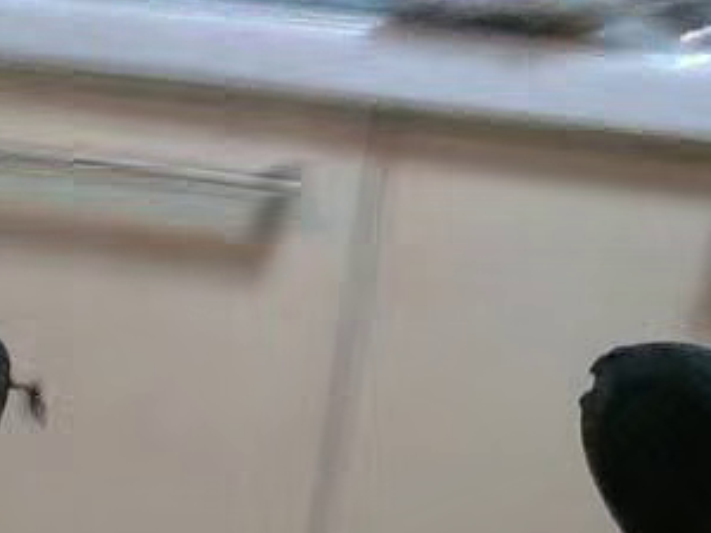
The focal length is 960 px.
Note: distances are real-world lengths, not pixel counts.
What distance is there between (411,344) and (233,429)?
129 mm

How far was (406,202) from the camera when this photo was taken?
54.6 centimetres

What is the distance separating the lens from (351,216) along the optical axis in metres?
0.550

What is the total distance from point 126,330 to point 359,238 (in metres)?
0.156

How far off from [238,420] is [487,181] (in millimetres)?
219

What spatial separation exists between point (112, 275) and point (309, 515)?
213 millimetres

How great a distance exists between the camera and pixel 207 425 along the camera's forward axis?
611 millimetres

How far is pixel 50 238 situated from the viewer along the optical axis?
21.62 inches

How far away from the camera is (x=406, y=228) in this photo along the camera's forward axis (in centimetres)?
55.4

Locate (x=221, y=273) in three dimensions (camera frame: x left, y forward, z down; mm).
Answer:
(80, 565, 4)

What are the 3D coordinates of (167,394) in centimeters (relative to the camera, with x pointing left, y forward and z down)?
(12.1, 60.0, 8.2)

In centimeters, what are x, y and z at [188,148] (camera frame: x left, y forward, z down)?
(9.4, 52.9, -6.7)

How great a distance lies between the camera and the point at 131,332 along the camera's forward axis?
0.581 meters

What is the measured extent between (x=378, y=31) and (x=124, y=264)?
0.199 metres

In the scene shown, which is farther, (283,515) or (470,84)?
(283,515)

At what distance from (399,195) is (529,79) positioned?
92 millimetres

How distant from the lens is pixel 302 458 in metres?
0.622

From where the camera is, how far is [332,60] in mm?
506

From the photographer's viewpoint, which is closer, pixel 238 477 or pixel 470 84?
pixel 470 84

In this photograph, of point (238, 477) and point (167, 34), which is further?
point (238, 477)

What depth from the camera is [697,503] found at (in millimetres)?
88
